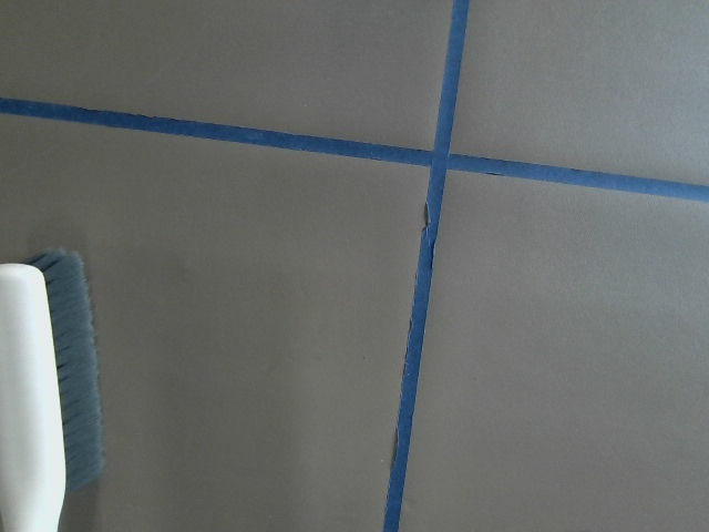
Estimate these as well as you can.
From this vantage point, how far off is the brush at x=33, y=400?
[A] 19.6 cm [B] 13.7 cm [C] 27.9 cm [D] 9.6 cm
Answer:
C
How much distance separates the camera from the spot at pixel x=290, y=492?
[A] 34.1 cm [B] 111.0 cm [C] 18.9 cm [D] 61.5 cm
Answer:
A
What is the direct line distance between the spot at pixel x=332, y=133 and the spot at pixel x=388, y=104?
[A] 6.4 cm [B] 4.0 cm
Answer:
B
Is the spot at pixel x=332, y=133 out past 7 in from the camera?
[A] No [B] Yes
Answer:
B
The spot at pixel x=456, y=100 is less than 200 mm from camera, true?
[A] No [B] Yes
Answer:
A
